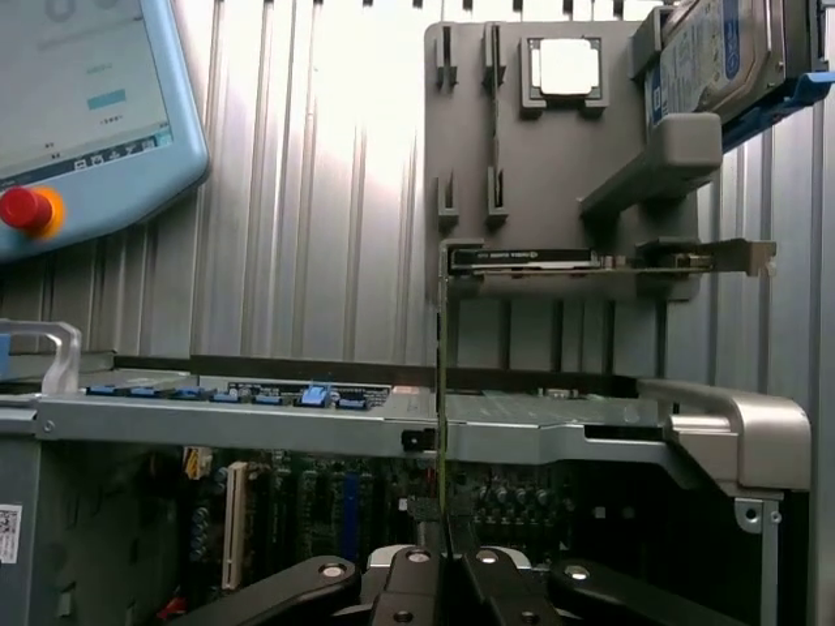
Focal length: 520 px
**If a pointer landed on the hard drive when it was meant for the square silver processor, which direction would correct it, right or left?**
left

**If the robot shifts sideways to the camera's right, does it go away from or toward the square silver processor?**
toward

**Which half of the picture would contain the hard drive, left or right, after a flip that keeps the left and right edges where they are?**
right

